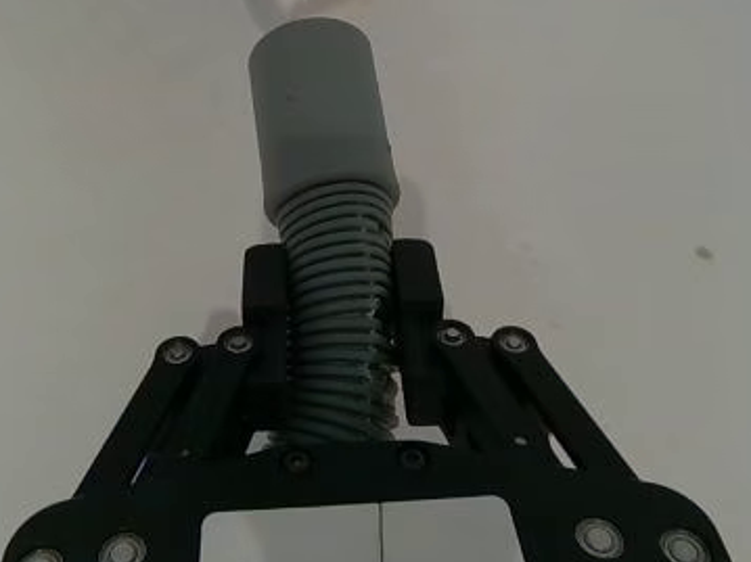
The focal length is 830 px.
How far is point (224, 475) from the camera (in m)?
0.119
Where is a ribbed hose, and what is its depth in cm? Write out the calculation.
Location: (337, 222)
Edges: (294, 313), (388, 312)
Apparent span = sqrt((388 - 294)**2 + (313 - 312)**2) = 94 px
Physical span ~ 1.8 cm
Distance from the camera = focal length * physical span / apparent span = 830 * 1.8 / 94 = 15.9 cm
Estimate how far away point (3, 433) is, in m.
0.215
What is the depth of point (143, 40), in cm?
28.7
